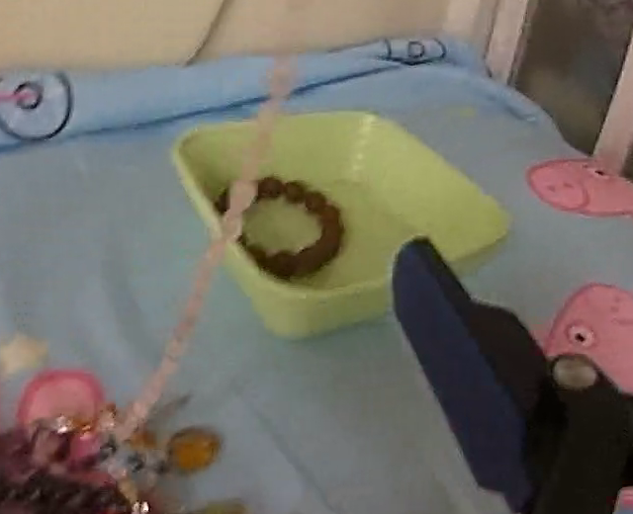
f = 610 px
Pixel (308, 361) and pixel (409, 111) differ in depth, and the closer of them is pixel (308, 361).
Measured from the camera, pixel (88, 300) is 0.323 m away.
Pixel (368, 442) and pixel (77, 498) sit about 0.135 m from each other.
